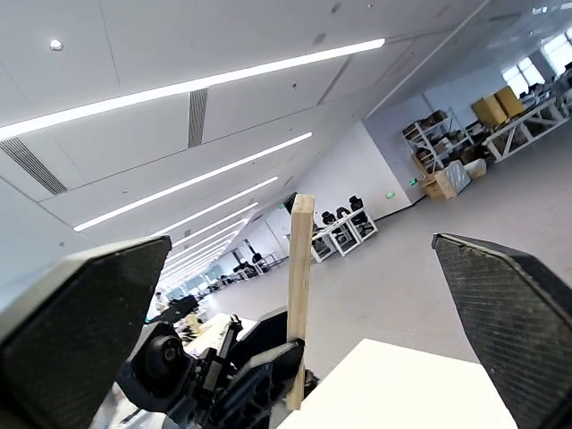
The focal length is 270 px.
How far off is the surface at (450, 285) from the surface at (250, 361)?
Answer:
roughly 146 millimetres
How far is the surface at (478, 387) from me, looking through this camera?
Answer:
roughly 490 millimetres
How far is the surface at (478, 387) located from the surface at (160, 249)?
Answer:
roughly 615 millimetres
Of the surface at (291, 381) and the surface at (14, 86), which one is farther from the camera?
Answer:
the surface at (14, 86)
